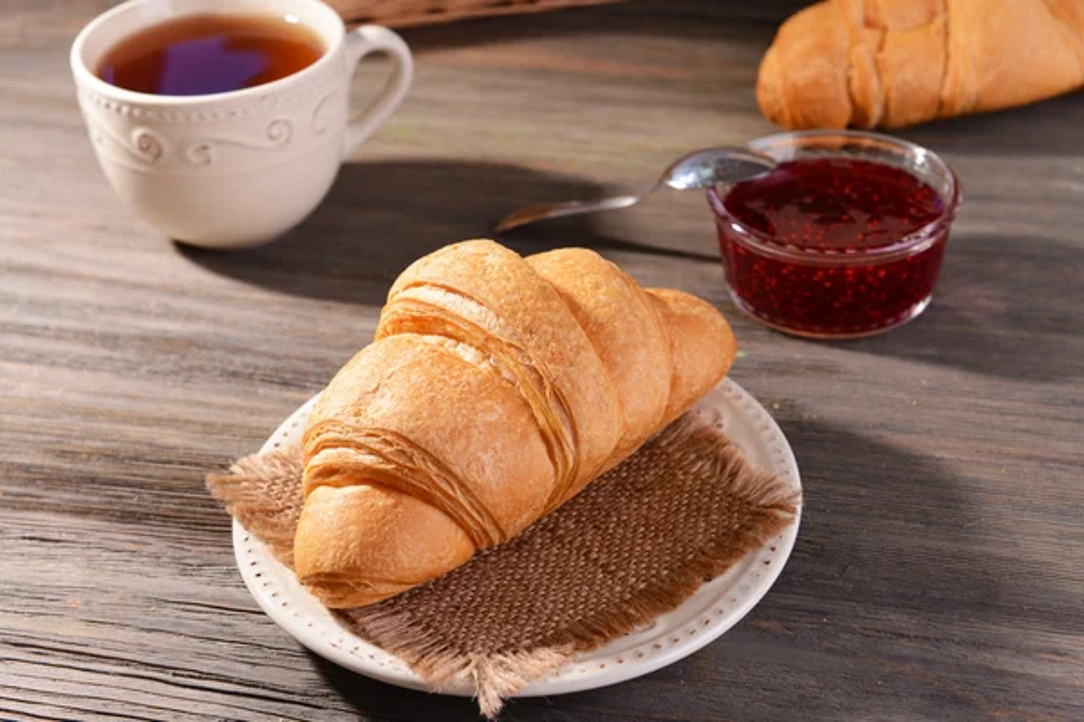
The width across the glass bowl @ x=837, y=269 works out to 8.7 cm.
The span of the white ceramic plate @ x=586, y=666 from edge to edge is 14.6 cm.
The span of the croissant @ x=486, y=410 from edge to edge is 8.0 cm.
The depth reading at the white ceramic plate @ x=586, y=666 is 50.2 cm.
